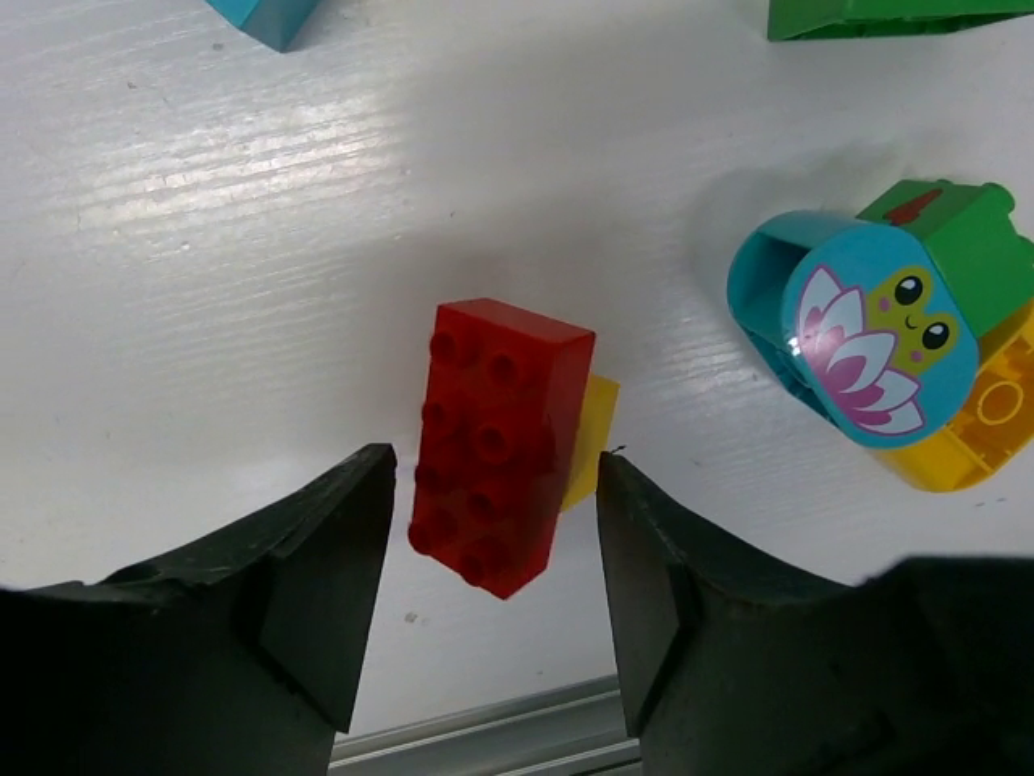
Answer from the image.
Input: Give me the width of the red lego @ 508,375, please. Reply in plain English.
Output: The real-world width of the red lego @ 508,375 is close to 3.5 centimeters.
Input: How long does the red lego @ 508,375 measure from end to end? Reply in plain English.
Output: The object referred to as the red lego @ 508,375 is roughly 6.4 centimeters long.
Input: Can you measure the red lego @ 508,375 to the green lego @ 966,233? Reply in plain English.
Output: The green lego @ 966,233 lies at a distance from the red lego @ 508,375 of about 11.1 centimeters.
